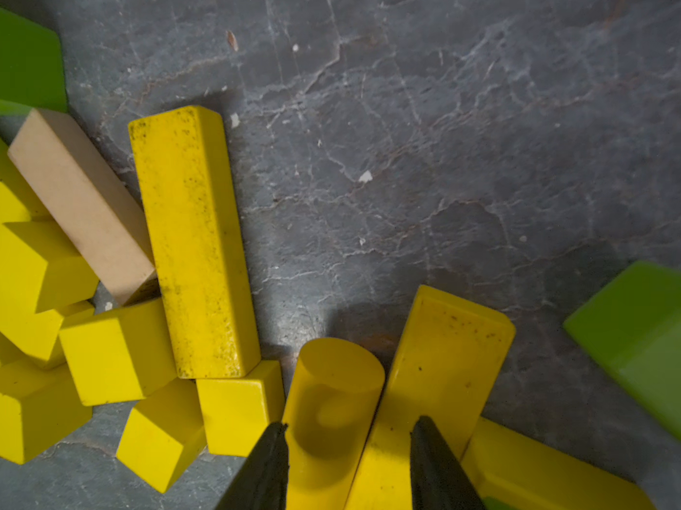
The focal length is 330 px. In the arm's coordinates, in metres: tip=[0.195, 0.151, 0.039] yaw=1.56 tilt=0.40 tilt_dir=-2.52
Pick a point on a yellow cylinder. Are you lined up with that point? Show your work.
Yellow cylinder: at (339, 377)
Where the gripper would land: (350, 441)
Offset right in the picture ~ -0.004 m
Offset up in the picture ~ 0.017 m
Picture right, in the arm's axes = (cos(yaw), sin(yaw)) = (cos(1.56), sin(1.56)) = (0.011, 1.000)
Picture up, in the arm's axes = (-sin(yaw), cos(yaw)) = (-1.000, 0.011)
Move = offset right * picture right + offset up * picture up = -0.004 * (0.011, 1.000) + 0.017 * (-1.000, 0.011) = (-0.017, -0.004) m
Target = tip + move = (0.195, 0.151) + (-0.017, -0.004) = (0.178, 0.147) m
Distance to move = sqrt((-0.017)**2 + (-0.004)**2) = 0.017 m
Lined up (within 0.02 m)? 0.017 < 0.02, so yes
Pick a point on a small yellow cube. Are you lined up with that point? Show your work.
Small yellow cube: at (241, 403)
Where the gripper would land: (350, 441)
Offset right in the picture ~ -0.046 m
Offset up in the picture ~ -0.004 m
Picture right, in the arm's axes = (cos(yaw), sin(yaw)) = (cos(1.56), sin(1.56)) = (0.011, 1.000)
Picture up, in the arm's axes = (-sin(yaw), cos(yaw)) = (-1.000, 0.011)
Move = offset right * picture right + offset up * picture up = -0.046 * (0.011, 1.000) + (-0.004) * (-1.000, 0.011) = (0.003, -0.046) m
Target = tip + move = (0.195, 0.151) + (0.003, -0.046) = (0.198, 0.105) m
Distance to move = sqrt(0.003**2 + (-0.046)**2) = 0.046 m
Lined up (within 0.02 m)? 0.046 >= 0.02, so no
